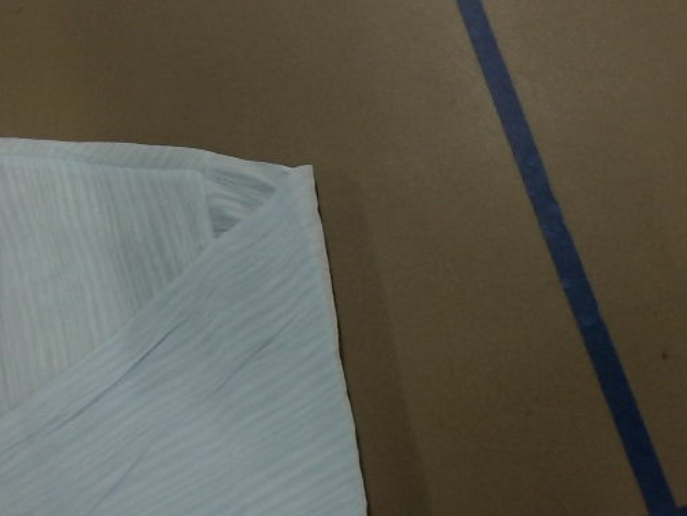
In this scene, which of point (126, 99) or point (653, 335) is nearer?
point (653, 335)

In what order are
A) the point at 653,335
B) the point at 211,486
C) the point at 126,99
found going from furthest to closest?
the point at 126,99
the point at 211,486
the point at 653,335

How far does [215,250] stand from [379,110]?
9.5 cm

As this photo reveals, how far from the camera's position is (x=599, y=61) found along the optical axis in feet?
0.858

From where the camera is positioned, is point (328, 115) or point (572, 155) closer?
point (572, 155)

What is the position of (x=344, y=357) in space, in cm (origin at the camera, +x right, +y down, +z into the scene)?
(0.1, 4.1, 26.4)

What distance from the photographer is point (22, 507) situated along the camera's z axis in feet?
0.934

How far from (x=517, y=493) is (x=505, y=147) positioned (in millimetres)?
139

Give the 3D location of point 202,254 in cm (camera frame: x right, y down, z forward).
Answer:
(-6.3, -0.2, 28.4)

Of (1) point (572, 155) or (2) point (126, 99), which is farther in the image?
(2) point (126, 99)

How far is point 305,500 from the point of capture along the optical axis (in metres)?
0.243

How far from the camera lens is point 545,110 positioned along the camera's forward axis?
10.37 inches

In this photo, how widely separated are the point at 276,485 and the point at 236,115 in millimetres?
165

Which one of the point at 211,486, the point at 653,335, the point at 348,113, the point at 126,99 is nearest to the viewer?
the point at 653,335

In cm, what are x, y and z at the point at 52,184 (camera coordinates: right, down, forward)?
(-14.1, -3.6, 31.4)

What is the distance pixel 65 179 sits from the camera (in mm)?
313

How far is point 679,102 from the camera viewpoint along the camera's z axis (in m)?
0.251

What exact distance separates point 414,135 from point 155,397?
16.0cm

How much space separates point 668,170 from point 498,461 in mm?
133

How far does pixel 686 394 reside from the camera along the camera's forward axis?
23.1cm

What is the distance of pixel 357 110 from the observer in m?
0.284

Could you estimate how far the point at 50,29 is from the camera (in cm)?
33.3

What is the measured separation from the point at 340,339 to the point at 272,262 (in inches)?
1.72
